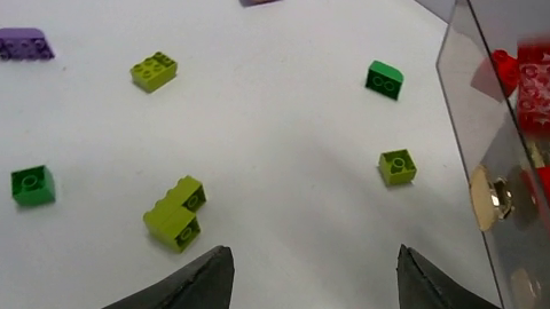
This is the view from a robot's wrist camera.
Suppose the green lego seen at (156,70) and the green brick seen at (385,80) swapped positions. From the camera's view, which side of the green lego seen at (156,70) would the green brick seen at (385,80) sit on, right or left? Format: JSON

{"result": "left"}

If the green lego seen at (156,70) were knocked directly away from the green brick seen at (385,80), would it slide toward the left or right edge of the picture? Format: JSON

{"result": "left"}

